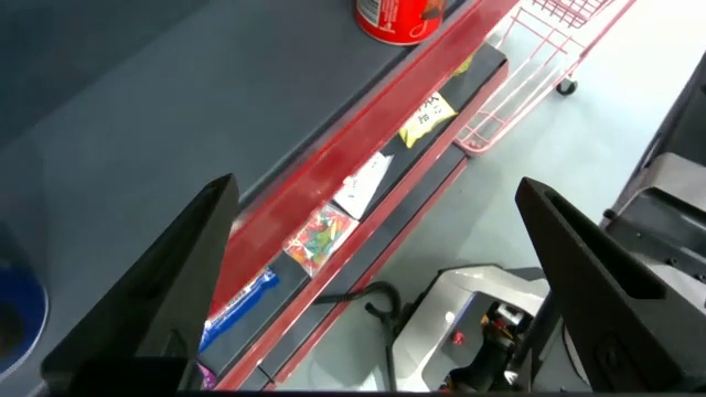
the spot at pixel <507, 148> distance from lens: 130.9 centimetres
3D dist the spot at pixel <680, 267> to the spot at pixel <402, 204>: 79.2 centimetres
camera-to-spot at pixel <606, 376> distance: 8.4 centimetres
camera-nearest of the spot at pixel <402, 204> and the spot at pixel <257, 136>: the spot at pixel <257, 136>
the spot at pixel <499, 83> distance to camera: 81.3 centimetres
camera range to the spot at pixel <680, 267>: 34.4 centimetres
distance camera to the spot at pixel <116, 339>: 6.7 centimetres
